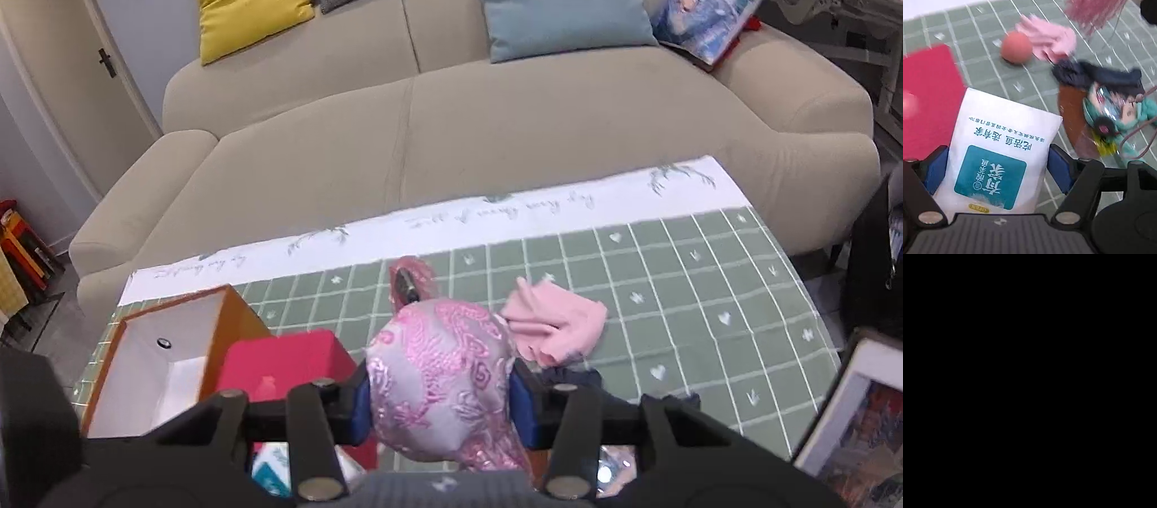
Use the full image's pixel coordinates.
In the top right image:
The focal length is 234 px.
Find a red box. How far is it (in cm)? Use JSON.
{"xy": [905, 101], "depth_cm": 21.8}
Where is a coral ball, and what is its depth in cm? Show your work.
Position in the image: (1017, 48)
Opposite edges: (1003, 40), (1031, 57)
Apparent size = sqrt((1031 - 1003)^2 + (57 - 40)^2) = 33 px
True size: about 5.6 cm
Depth = focal length * true size / apparent size = 234 * 5.6 / 33 = 39.7 cm
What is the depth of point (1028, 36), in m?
0.422
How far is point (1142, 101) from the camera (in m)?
0.353
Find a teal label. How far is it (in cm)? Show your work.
Position in the image: (991, 177)
Opposite edges: (960, 168), (1019, 186)
Apparent size = sqrt((1019 - 960)^2 + (186 - 168)^2) = 62 px
True size: about 3.7 cm
Depth = focal length * true size / apparent size = 234 * 3.7 / 62 = 14.0 cm
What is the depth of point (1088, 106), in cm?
34.6
